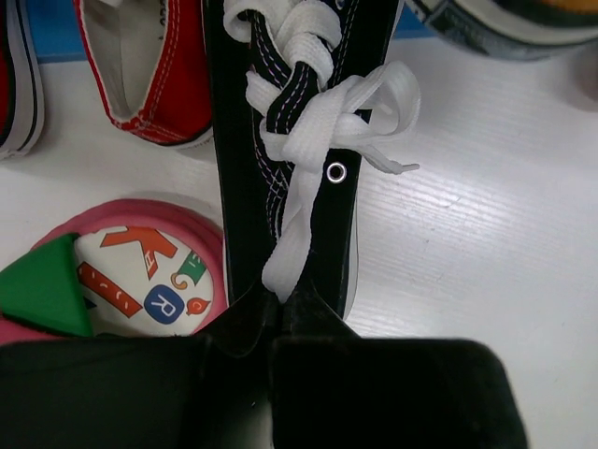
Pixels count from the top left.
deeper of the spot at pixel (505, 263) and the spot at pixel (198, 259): The spot at pixel (505, 263).
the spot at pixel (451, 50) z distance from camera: 9.0 inches.
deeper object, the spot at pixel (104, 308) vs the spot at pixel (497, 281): The spot at pixel (497, 281).
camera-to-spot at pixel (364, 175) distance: 9.3 inches.
